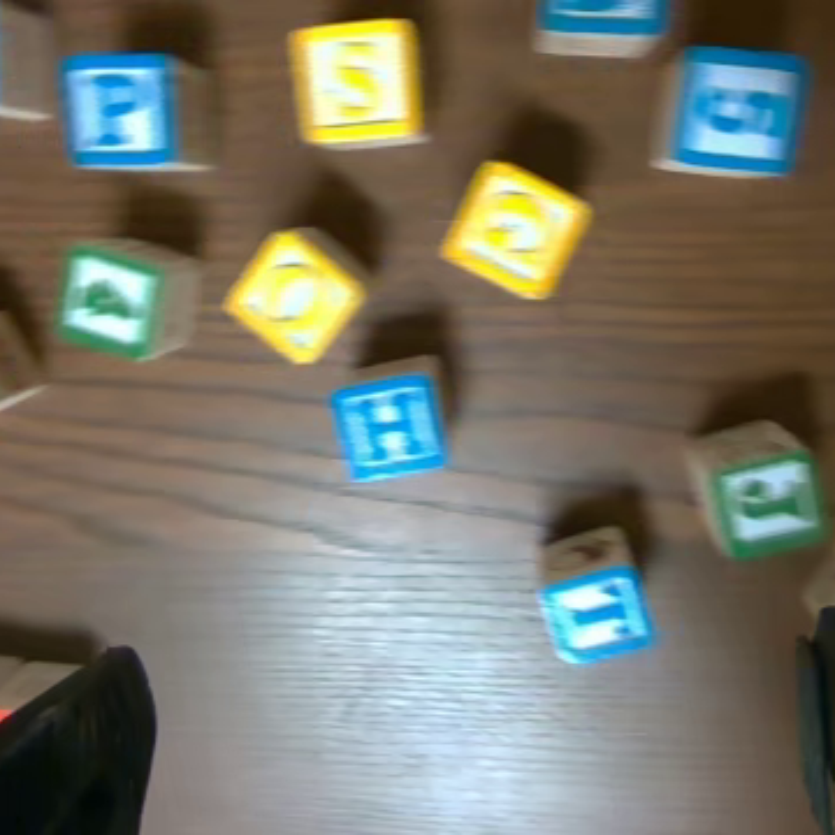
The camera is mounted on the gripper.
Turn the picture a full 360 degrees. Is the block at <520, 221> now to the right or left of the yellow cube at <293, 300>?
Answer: Right.
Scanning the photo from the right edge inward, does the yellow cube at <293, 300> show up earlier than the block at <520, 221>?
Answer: No.
